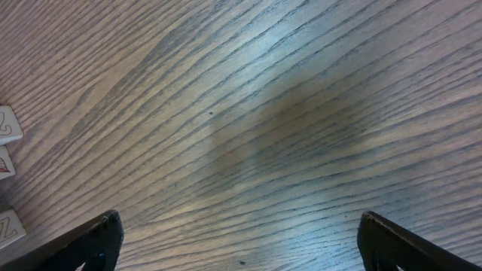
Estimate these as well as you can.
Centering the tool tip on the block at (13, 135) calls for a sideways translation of 19.8 cm left.
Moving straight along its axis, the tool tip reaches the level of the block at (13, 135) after 11.9 cm.
